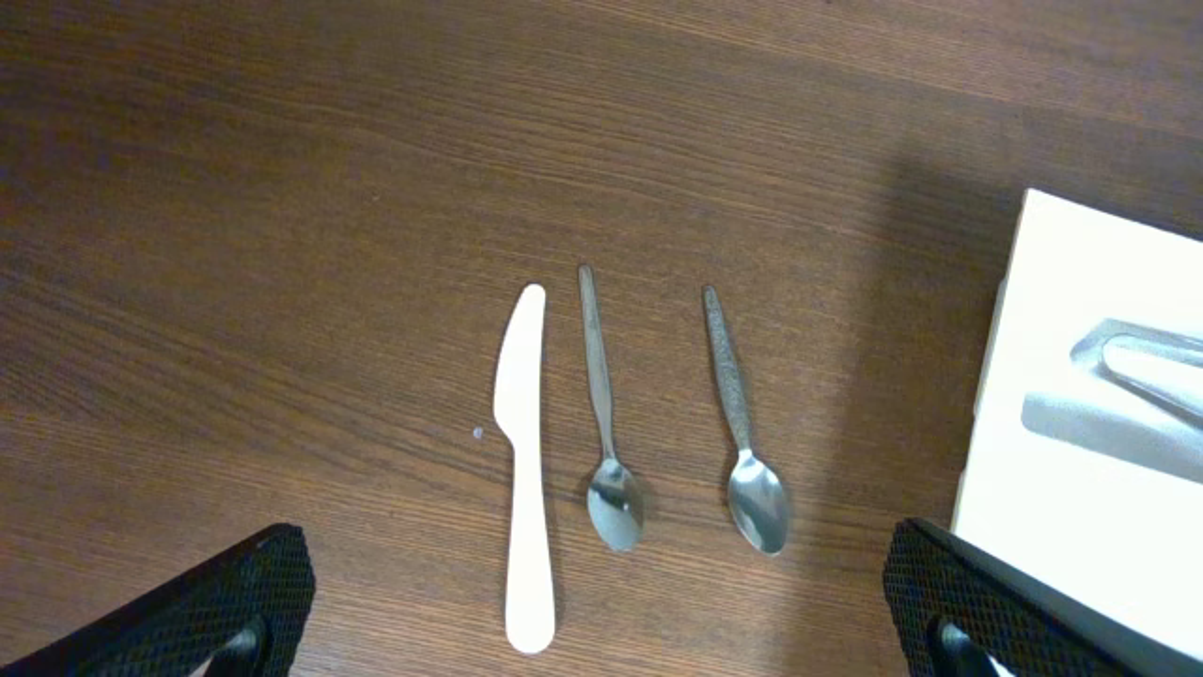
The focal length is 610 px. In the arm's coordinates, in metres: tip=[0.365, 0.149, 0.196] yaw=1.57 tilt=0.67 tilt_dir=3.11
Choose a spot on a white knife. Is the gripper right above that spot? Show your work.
White knife: at (515, 392)
Going straight down, the gripper lands at: (592, 499)
Gap right in the image ≈ -0.039 m
Gap up in the image ≈ 0.052 m
Image right, in the arm's axes = (cos(yaw), sin(yaw)) = (cos(1.57), sin(1.57)) = (0.001, 1.000)
Image up, in the arm's axes = (-sin(yaw), cos(yaw)) = (-1.000, 0.001)
Move = gap right * image right + gap up * image up = -0.039 * (0.001, 1.000) + 0.052 * (-1.000, 0.001) = (-0.052, -0.039) m
New position = tip + move = (0.365, 0.149) + (-0.052, -0.039) = (0.313, 0.110) m
Length of the move = sqrt((-0.052)^2 + (-0.039)^2) = 0.065 m
Lined up (within 0.02 m)? 0.065 >= 0.02, so no
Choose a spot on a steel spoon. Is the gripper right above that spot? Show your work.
Steel spoon: at (758, 497)
Going straight down, the gripper lands at: (592, 499)
Gap right in the image ≈ 0.081 m
Gap up in the image ≈ 0.001 m
Image right, in the arm's axes = (cos(yaw), sin(yaw)) = (cos(1.57), sin(1.57)) = (0.001, 1.000)
Image up, in the arm's axes = (-sin(yaw), cos(yaw)) = (-1.000, 0.001)
Move = gap right * image right + gap up * image up = 0.081 * (0.001, 1.000) + 0.001 * (-1.000, 0.001) = (-0.001, 0.081) m
New position = tip + move = (0.365, 0.149) + (-0.001, 0.081) = (0.364, 0.230) m
Length of the move = sqrt((-0.001)^2 + 0.081^2) = 0.081 m
Lined up (within 0.02 m)? 0.081 >= 0.02, so no
